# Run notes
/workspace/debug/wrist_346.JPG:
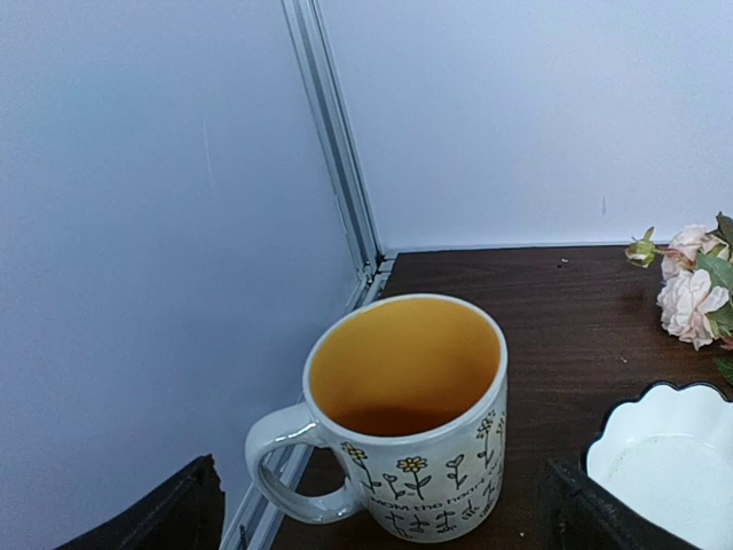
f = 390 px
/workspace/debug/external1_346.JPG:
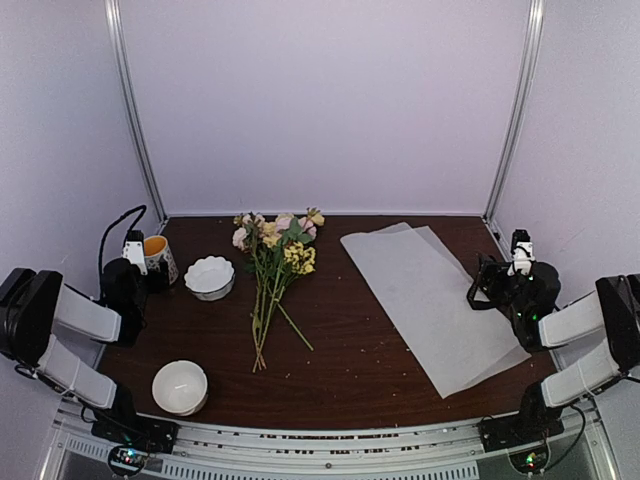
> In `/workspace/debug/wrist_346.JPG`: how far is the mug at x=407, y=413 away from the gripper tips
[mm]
128 millimeters
